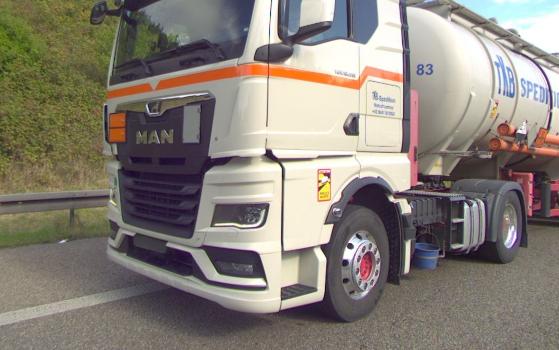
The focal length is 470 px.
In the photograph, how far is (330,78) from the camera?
388cm

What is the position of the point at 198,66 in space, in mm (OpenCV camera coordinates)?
(-655, -848, 3725)

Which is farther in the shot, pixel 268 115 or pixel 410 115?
pixel 410 115

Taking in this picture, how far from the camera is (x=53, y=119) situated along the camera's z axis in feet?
40.1

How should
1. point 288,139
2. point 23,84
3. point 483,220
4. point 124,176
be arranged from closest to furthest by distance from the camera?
1. point 288,139
2. point 124,176
3. point 483,220
4. point 23,84

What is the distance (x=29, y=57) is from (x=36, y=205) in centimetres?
745

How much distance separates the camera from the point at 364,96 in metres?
4.25

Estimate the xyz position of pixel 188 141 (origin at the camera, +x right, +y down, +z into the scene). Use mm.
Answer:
(-752, -262, 3792)

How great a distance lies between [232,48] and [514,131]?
5.08 metres

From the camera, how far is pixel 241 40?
3365 mm

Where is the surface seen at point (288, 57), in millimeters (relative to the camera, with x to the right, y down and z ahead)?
(63, -849, 3528)

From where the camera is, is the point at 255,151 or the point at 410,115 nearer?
the point at 255,151

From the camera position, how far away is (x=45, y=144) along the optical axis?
11733 millimetres

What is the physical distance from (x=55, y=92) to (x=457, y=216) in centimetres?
1137

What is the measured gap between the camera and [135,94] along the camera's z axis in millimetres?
4353

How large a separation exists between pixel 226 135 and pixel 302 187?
69 cm

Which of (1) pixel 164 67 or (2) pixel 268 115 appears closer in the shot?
(2) pixel 268 115

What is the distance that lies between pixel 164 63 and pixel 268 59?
1.11m

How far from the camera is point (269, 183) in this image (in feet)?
11.4

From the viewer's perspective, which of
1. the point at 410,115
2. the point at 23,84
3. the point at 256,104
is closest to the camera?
the point at 256,104

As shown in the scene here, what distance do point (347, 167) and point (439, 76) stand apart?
2.93 m

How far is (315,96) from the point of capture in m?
3.75

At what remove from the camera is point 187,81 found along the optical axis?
12.5 ft
